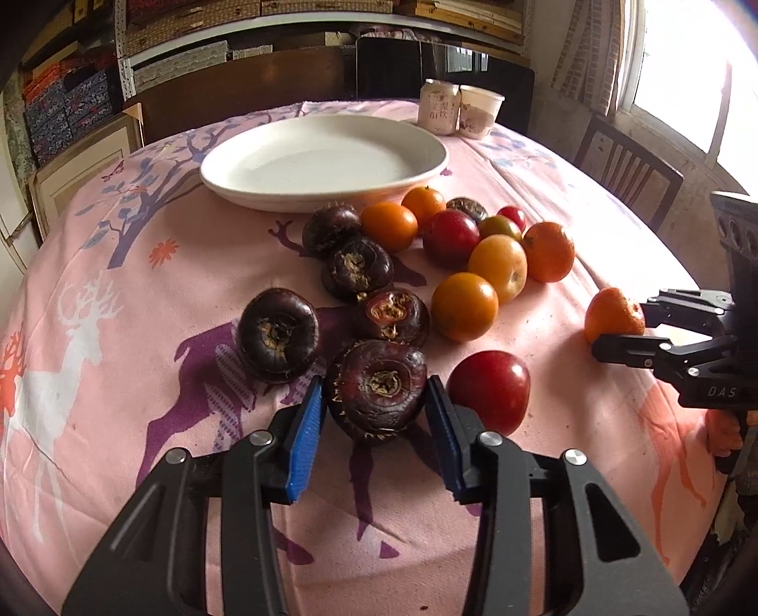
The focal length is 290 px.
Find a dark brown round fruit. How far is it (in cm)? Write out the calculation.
Pixel: (277, 332)
Endpoints: (278, 287), (278, 383)
Size in pixels = 383 - 287 = 96 px
Real size ≈ 4.6 cm
Distance from the camera = focal length * real size / size in pixels = 290 * 4.6 / 96 = 13.9 cm
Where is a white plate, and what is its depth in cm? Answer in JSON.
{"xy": [311, 161], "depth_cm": 29.1}
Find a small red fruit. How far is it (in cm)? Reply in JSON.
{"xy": [491, 381], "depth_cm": 10.9}
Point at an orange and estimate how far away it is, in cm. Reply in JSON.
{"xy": [548, 244], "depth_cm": 17.3}
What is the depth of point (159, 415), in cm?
11.9
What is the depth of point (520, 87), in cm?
100.8
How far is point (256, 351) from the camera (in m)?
0.125
